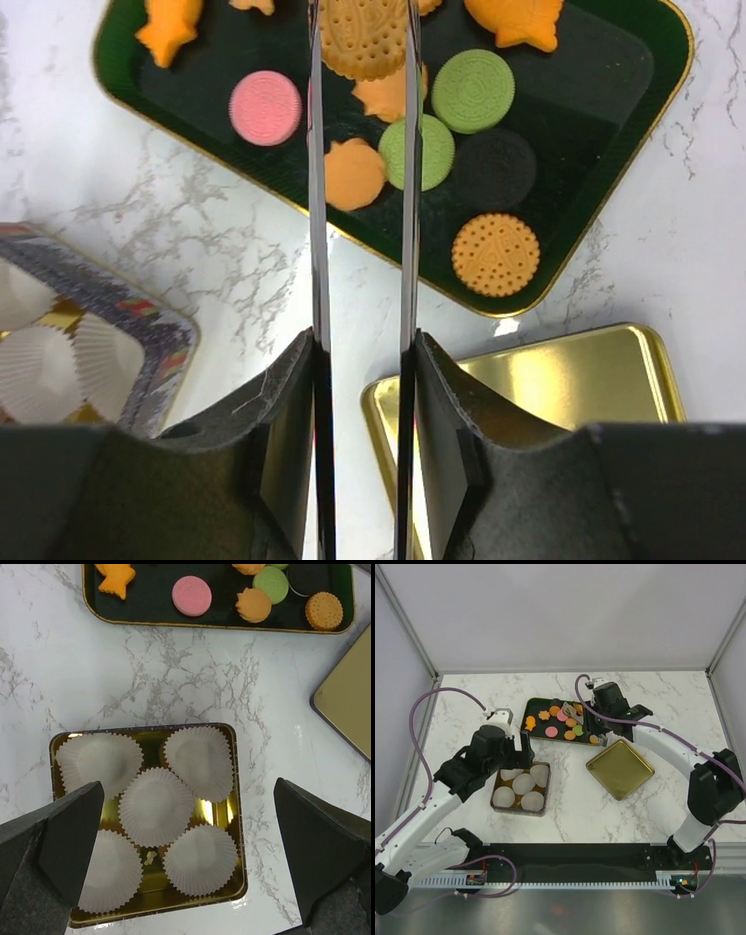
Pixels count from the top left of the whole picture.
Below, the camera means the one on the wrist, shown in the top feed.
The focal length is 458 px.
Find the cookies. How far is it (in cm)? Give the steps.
Position in the image: (472, 89)
Opposite edges: (441, 122), (504, 59)
Apparent span = sqrt((504 - 441)^2 + (122 - 59)^2) = 89 px
Physical span ≈ 4.7 cm
Distance = focal length * physical span / apparent span = 458 * 4.7 / 89 = 24.2 cm
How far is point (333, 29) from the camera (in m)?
0.190
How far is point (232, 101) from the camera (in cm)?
28.1
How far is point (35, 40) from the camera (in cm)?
31.7
